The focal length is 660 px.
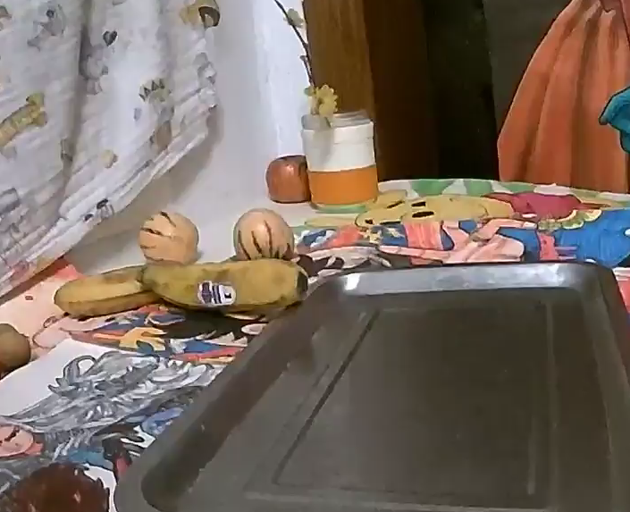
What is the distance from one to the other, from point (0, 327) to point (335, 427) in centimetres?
26.1

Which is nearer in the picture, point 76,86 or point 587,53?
point 76,86

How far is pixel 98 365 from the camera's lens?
383 millimetres

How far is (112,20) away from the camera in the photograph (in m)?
0.612

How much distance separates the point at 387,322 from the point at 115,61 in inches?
15.42

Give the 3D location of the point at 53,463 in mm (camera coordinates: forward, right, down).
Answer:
(273, -117, 89)

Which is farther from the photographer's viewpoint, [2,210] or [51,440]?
[2,210]

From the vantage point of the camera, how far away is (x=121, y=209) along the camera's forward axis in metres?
0.651

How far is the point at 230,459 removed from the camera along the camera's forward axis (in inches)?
10.63

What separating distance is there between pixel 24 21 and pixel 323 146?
35.3 centimetres

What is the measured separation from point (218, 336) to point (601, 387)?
23.7 centimetres

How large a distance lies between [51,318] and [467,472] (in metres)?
0.376

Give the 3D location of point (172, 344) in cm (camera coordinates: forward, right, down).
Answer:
(40.8, -8.8, 5.4)

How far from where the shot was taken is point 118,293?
482 mm

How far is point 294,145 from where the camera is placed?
2.884ft

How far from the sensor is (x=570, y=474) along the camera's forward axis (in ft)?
0.745

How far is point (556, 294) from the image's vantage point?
41.1cm

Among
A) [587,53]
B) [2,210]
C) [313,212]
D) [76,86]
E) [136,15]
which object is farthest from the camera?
[587,53]

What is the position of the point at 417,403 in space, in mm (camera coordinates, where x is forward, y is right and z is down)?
(301, 48, 67)

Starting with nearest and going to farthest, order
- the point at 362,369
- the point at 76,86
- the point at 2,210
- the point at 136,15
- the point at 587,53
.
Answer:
the point at 362,369
the point at 2,210
the point at 76,86
the point at 136,15
the point at 587,53

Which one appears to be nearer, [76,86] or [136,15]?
[76,86]

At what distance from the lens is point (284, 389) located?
0.332m

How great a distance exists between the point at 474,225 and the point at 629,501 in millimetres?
358
